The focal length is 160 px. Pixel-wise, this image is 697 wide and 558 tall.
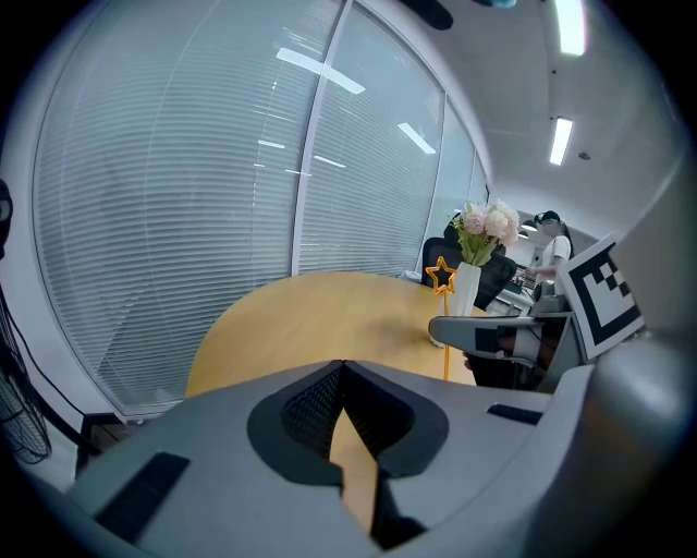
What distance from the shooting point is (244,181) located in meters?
0.46

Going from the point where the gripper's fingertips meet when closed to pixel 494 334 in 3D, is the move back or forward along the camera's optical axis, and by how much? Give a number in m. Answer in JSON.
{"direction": "back", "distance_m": 0.018}

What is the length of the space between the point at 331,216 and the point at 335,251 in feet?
0.57

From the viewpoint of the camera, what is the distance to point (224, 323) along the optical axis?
31.9 centimetres

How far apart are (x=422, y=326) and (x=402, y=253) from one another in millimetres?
829

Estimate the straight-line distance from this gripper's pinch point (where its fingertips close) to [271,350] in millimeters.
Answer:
250

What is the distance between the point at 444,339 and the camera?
130mm

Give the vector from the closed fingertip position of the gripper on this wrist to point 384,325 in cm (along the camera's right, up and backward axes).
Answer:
(9.3, -7.7, -32.6)

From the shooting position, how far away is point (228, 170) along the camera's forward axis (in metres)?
0.41

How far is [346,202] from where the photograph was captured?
2.432 feet

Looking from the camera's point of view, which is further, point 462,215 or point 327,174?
point 327,174

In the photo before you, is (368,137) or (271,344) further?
(368,137)

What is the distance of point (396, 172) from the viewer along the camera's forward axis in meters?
0.86

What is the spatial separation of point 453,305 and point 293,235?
23.75 inches

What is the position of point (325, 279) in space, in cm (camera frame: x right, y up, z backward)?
(-9.8, -0.7, -69.7)

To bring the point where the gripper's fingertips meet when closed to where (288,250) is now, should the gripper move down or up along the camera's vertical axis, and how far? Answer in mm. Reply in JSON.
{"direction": "up", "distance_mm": 170}

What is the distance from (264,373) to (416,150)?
1353mm

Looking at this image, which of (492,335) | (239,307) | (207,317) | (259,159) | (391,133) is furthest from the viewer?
(391,133)

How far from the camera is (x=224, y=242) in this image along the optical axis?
0.49 metres

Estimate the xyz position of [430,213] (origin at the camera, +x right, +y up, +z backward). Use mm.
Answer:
(702, 553, -1260)

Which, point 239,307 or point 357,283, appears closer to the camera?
point 239,307

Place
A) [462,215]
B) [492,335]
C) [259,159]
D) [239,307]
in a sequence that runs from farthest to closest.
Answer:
1. [259,159]
2. [239,307]
3. [462,215]
4. [492,335]

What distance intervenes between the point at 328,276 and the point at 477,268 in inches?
22.80

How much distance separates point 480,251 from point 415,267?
3.866 feet

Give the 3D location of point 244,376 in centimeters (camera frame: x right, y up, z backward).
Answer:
(-16.9, -16.1, -21.9)

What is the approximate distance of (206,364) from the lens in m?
0.21

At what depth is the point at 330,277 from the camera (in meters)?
0.73
